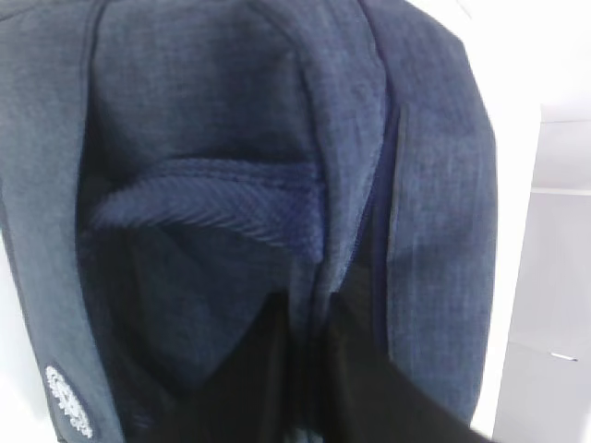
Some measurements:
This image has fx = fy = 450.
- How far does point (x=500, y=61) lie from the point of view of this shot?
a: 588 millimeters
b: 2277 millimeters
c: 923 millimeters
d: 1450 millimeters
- a
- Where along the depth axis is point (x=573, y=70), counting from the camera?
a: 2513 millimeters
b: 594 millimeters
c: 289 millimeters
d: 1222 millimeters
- b
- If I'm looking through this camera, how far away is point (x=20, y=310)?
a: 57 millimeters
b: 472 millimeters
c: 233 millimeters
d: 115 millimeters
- c
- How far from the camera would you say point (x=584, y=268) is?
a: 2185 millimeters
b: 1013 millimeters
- b
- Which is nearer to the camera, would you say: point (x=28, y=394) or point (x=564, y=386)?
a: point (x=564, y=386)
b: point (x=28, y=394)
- b
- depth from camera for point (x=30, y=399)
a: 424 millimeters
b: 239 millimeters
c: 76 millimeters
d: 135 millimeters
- b
